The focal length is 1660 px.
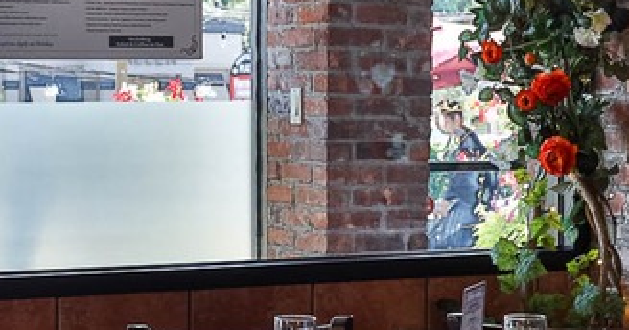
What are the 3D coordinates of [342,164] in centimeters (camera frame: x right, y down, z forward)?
(7, 0, 401)

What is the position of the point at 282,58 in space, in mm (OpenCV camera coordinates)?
(-75, -254, 3946)

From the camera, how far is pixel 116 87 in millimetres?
3703

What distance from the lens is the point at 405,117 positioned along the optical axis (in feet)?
13.4

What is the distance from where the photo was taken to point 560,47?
3.71 m

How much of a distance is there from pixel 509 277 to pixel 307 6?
800 mm

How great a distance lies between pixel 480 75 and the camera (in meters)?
3.91

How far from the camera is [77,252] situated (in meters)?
3.62

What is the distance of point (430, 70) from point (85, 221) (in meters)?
0.98

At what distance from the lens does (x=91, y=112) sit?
368 cm

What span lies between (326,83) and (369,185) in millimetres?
273

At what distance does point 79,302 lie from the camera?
3.48 meters

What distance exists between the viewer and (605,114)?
13.0 ft

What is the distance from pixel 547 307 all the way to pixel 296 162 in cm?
69

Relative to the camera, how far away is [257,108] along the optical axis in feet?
12.9

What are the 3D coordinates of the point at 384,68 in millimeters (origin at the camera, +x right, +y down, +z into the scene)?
(172, -238, 4068)

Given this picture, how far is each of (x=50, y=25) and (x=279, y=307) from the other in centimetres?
80

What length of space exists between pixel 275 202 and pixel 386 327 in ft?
1.30
